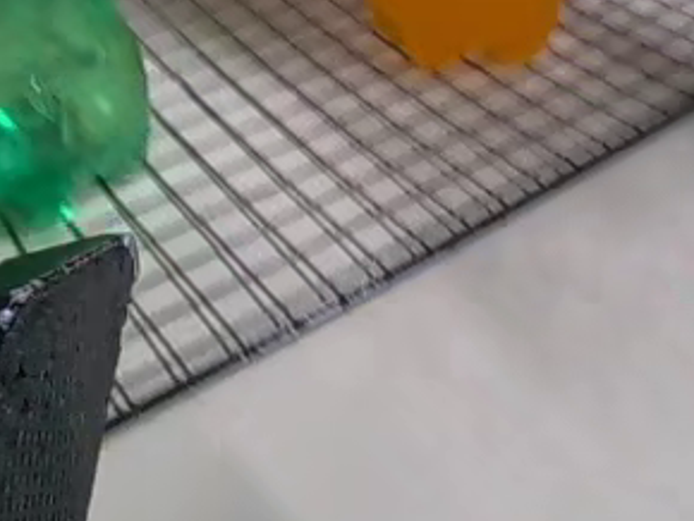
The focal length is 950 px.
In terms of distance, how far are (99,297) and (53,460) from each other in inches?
0.73

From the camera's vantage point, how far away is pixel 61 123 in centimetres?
21.3

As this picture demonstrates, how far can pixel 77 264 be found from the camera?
0.291ft

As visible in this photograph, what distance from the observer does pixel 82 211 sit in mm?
233

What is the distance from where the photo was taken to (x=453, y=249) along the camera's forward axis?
22.1 cm

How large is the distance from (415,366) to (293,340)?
27 millimetres

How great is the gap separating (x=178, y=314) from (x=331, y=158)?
2.51 inches

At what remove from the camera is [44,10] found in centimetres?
19.2

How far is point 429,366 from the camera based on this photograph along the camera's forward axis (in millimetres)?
196

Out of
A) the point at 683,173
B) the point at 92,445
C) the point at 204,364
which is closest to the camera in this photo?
the point at 92,445

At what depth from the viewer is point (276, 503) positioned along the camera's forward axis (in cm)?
17.4

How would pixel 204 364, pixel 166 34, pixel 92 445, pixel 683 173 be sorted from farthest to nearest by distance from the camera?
pixel 166 34, pixel 683 173, pixel 204 364, pixel 92 445

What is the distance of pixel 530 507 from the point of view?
0.173 metres

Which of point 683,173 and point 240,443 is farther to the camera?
point 683,173

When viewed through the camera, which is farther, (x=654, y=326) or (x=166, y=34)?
(x=166, y=34)

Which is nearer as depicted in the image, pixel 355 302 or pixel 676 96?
pixel 355 302

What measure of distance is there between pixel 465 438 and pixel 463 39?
12.7 centimetres

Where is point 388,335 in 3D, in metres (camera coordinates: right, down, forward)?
(0.009, 0.016, 0.202)

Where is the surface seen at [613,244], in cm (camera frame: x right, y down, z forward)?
(6.3, -0.4, 22.1)

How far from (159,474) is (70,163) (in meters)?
0.081

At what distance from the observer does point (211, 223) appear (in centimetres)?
23.1

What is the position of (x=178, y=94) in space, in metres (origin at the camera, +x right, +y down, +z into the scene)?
(-0.048, -0.048, 0.269)

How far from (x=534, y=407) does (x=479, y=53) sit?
12.1 cm
